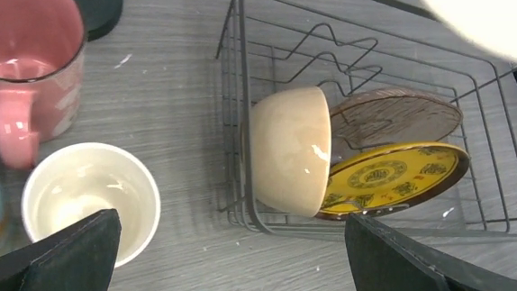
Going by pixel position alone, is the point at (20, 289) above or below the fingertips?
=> below
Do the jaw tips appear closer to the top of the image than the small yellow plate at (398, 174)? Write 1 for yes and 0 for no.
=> 0
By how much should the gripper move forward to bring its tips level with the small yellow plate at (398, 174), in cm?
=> approx. 15.2 centimeters
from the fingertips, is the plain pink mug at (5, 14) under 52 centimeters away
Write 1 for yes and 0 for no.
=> 1
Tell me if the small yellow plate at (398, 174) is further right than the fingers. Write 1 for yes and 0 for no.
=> 1
